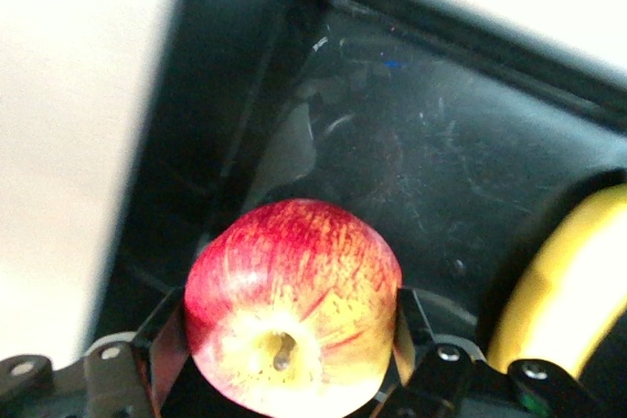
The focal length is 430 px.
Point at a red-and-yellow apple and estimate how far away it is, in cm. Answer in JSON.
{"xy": [291, 313], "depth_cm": 12.0}
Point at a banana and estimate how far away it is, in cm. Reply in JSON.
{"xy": [581, 302], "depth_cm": 20.2}
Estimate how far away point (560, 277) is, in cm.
20.7
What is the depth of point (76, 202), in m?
0.296
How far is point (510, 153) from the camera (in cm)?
22.9
